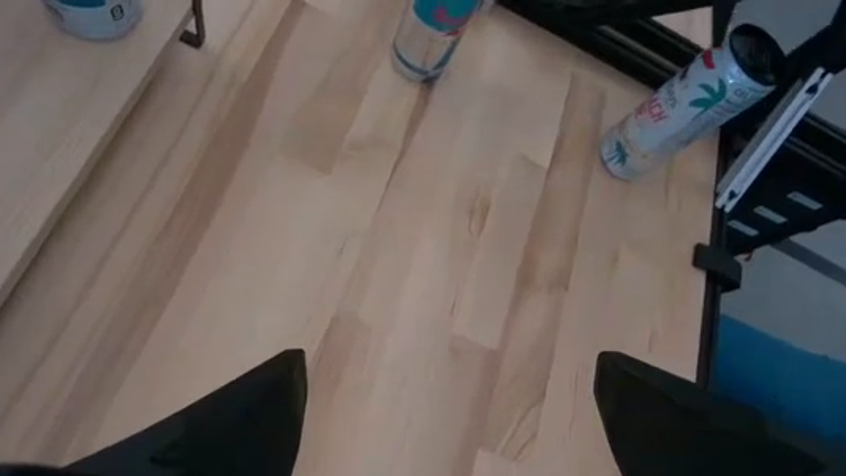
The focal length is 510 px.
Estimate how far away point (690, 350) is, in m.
0.486
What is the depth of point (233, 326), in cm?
36.4
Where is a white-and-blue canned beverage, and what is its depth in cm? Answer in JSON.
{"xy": [726, 79], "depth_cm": 38.5}
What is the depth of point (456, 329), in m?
0.417
